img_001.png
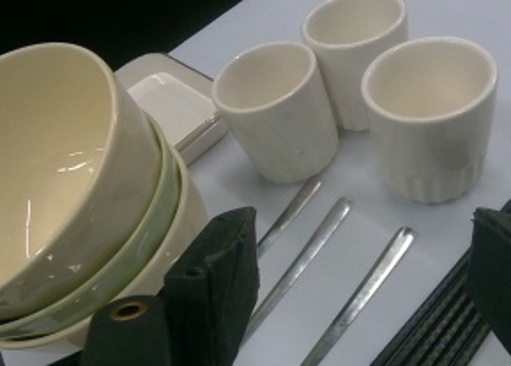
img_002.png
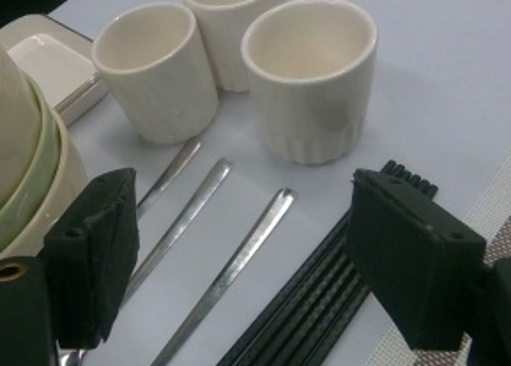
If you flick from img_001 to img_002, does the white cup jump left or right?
Left.

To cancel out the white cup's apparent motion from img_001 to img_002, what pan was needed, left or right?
Left.

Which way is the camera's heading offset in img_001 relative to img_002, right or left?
Left.

